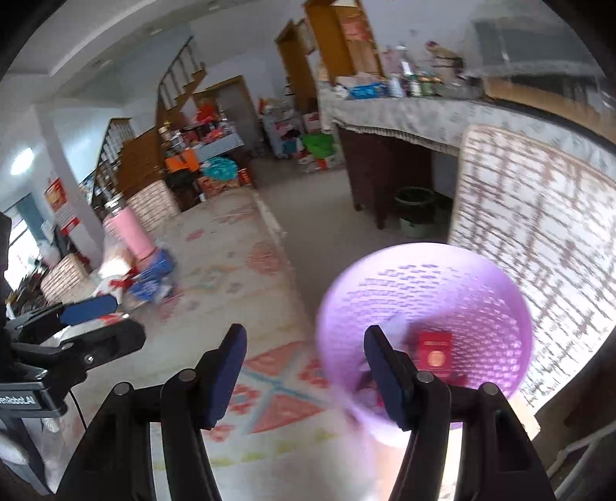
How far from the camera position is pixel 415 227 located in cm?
134.9

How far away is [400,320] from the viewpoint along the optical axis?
318 millimetres

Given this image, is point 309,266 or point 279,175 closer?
point 309,266

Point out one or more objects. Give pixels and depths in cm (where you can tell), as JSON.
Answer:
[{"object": "red packet", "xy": [435, 350], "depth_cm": 27.8}, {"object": "purple perforated basket", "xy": [425, 294], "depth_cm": 29.3}, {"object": "patterned cushion", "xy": [542, 216]}, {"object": "pink cylinder", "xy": [132, 231], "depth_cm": 48.3}]

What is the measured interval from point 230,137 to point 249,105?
7.054 ft

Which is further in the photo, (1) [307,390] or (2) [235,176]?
(2) [235,176]

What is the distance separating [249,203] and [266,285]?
31.4cm

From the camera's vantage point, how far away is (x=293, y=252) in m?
1.67

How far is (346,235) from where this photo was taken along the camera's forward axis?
1660 millimetres

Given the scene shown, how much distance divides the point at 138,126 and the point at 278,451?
5642mm

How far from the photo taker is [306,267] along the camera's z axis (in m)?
1.50

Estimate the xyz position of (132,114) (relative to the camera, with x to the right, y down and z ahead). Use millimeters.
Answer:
(-3664, -2975, 3390)

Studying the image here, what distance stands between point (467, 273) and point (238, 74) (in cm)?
517.5

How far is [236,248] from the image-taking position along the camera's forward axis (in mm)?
408

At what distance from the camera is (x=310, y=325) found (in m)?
0.24

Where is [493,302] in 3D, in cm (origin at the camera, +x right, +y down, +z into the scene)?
(21.5, 5.5, 20.9)

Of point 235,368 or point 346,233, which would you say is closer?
point 235,368

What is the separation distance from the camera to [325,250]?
5.202 ft
